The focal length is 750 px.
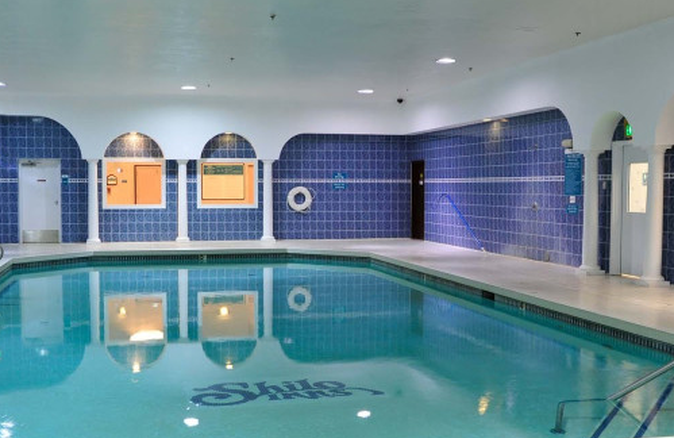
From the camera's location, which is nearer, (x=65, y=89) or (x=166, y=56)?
(x=166, y=56)

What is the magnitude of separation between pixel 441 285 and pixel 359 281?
1234mm

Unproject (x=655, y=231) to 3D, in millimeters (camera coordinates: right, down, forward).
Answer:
(3608, 148, 8728)

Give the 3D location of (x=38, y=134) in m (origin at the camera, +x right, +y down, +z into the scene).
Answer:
(-5.75, -1.63, 14.04)

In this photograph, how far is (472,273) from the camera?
9959mm

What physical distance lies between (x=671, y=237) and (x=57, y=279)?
8.18m

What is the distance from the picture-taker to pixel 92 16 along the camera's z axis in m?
7.33

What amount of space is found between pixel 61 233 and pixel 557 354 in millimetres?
10695

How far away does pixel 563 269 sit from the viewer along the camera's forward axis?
412 inches

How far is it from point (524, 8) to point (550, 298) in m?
2.90

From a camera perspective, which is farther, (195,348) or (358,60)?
(358,60)

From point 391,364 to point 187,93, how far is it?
359 inches

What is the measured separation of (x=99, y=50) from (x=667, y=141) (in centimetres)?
681

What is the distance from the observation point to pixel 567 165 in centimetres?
1060

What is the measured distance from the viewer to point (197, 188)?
1475cm

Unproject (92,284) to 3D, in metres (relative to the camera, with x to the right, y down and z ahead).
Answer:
(-3.44, 0.92, 10.30)

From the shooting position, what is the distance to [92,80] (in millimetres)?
11855

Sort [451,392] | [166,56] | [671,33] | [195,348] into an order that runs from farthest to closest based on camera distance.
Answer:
[166,56] > [671,33] > [195,348] > [451,392]

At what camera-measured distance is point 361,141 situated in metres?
15.8

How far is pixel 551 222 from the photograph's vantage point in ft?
36.9

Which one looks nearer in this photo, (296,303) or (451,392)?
(451,392)

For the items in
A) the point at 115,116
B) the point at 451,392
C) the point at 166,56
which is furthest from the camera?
the point at 115,116

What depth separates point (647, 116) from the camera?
851 cm
